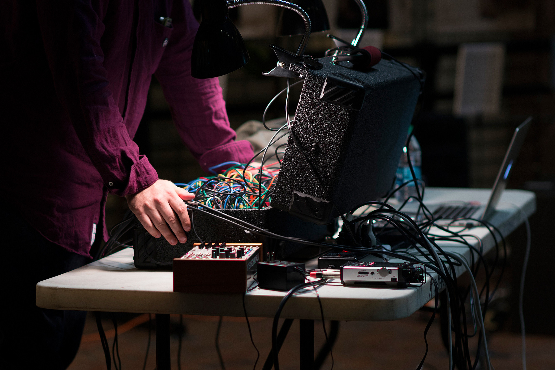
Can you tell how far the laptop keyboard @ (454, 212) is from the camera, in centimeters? 203.8
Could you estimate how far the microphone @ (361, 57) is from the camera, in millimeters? 1547
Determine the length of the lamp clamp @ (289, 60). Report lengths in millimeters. 106
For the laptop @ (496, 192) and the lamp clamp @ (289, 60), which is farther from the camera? laptop
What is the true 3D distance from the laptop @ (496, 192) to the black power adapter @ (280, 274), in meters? 0.801
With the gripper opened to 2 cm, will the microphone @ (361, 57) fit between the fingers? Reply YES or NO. NO
